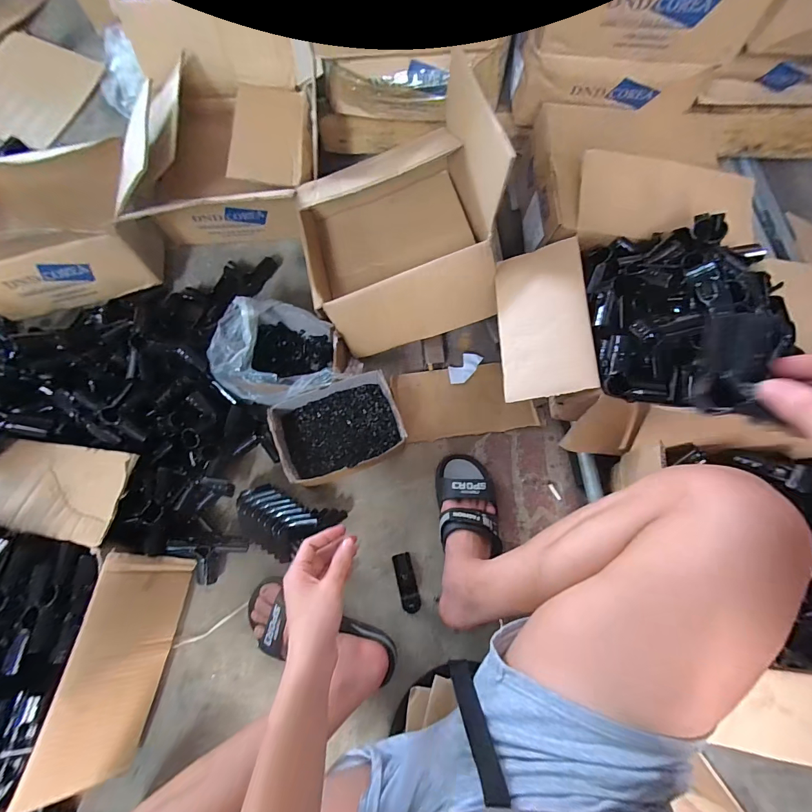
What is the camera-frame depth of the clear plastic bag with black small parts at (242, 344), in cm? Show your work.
Edge pixels: (206, 353), (331, 353)
Real span across the view ≈ 23.3 cm
Apparent span = 331 − 206 = 125 px
Focal length ≈ 380 px
Depth = focal length × real span / apparent span = 380 × 23.3 / 125 = 70.8 cm
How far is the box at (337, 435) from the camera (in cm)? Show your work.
Edge pixels: (278, 453), (397, 405)
Real span across the view ≈ 22.9 cm
Apparent span = √((397 − 278)² + (453 − 405)²) = 128 px
Depth = focal length × real span / apparent span = 380 × 22.9 / 128 = 68.0 cm
